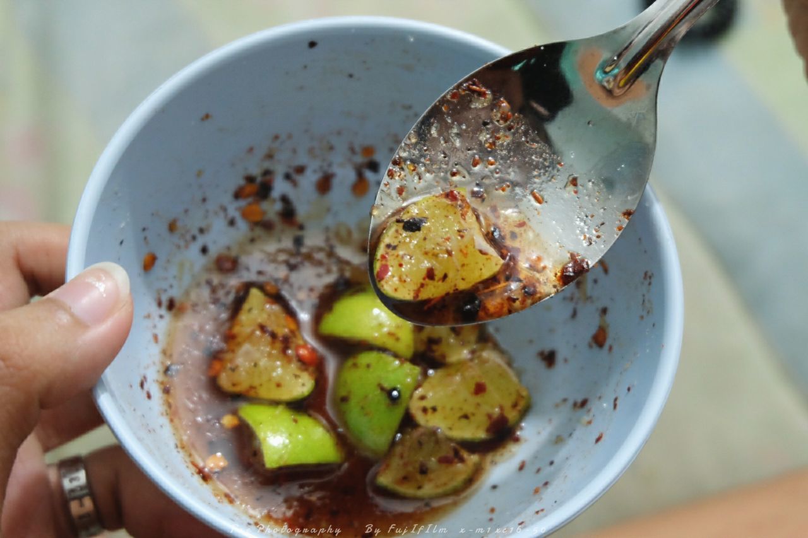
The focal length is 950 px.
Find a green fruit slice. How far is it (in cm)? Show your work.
Position in the image: (433, 250)
Endpoints: (374, 275), (481, 231)
Apparent size = √((481 − 374)² + (275 − 231)²) = 116 px
Real size ≈ 2.0 cm
Distance = focal length × real size ÷ apparent size = 950 × 2.0 ÷ 116 = 16.4 cm
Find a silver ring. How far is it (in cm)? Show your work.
Position in the image: (79, 497)
Endpoints: (68, 458), (91, 535)
Apparent size = √((91 − 68)² + (535 − 458)²) = 80 px
Real size ≈ 1.6 cm
Distance = focal length × real size ÷ apparent size = 950 × 1.6 ÷ 80 = 19.0 cm
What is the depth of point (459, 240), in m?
0.16
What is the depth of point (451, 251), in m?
0.16
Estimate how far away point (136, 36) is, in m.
0.22
